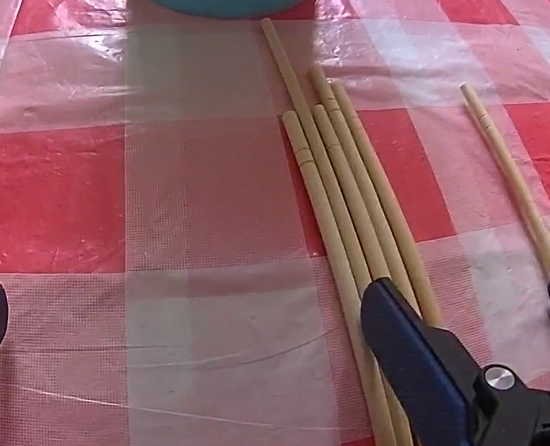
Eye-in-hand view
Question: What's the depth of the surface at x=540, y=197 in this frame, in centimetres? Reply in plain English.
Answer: In this image, the depth of the surface at x=540, y=197 is roughly 16.0 cm.

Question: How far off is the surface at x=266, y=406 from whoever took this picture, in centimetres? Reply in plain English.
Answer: Along the camera's viewing axis, the surface at x=266, y=406 is 11.4 cm out.

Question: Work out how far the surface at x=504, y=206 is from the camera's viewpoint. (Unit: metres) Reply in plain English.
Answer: In this image, the depth of the surface at x=504, y=206 is roughly 0.155 m.

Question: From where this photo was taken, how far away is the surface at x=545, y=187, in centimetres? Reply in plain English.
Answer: From where the picture was taken, the surface at x=545, y=187 is about 16.3 cm away.

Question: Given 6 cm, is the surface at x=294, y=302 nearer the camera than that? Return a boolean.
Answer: false

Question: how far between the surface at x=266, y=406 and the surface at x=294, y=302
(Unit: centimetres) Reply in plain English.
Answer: A string stretched from the surface at x=266, y=406 to the surface at x=294, y=302 would measure 3.1 cm.

